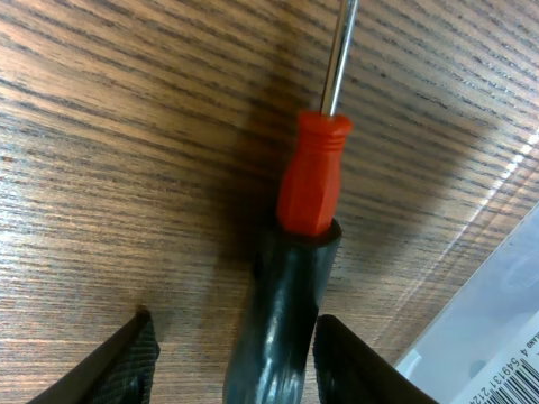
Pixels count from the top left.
Q1. Where is the screwdriver at 302,235 relative to my fingertips, in my own frame?
A1. 1.4 cm to the right; 3.3 cm up; 0.5 cm back

